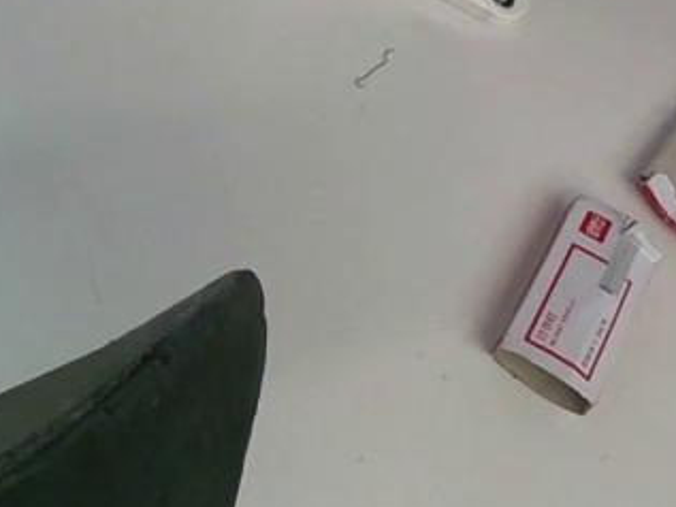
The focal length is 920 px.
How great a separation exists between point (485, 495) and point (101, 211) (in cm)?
14.3

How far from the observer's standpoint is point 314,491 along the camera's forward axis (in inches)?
10.80

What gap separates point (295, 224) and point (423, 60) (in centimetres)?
8.2

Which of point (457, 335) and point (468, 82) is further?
point (468, 82)

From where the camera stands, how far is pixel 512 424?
300 millimetres

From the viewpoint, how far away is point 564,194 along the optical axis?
333mm

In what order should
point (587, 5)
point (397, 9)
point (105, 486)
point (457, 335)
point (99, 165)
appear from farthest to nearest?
point (587, 5)
point (397, 9)
point (457, 335)
point (99, 165)
point (105, 486)

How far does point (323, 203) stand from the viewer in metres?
0.302

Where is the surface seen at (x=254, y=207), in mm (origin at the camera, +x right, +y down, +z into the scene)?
(-24, -15, 294)

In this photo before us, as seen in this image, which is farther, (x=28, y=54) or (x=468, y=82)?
(x=468, y=82)

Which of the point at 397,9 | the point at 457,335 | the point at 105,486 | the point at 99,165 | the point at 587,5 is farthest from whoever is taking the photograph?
the point at 587,5

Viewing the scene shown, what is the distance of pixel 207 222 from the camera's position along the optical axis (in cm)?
28.8

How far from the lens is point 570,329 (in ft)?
0.977

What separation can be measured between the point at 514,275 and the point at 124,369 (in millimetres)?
225

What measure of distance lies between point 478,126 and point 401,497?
0.132 m

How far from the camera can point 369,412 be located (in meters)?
0.286

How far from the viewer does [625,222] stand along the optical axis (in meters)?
0.316

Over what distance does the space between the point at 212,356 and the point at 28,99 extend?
7.05 inches

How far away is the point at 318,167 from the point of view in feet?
1.001

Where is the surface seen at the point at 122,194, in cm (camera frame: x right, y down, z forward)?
(-6.0, -1.8, 28.2)

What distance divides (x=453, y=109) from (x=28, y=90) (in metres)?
0.137

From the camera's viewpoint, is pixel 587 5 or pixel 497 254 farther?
pixel 587 5

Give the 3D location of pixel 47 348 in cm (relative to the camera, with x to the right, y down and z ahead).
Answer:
(-7.4, 2.4, 26.4)
